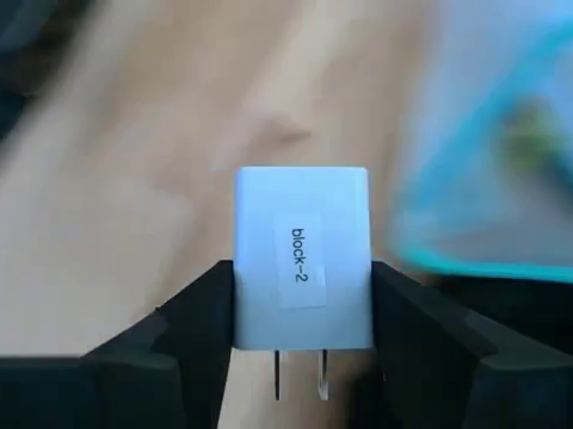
Measured from the camera, the pouch seen at column 531, row 143 is 0.296 meters away.
In this photo, of pixel column 164, row 215 and the small white charger block seen at column 303, row 255, the more distant one is pixel column 164, row 215.
From where the picture was taken, pixel column 189, row 306 is about 0.073 meters away.
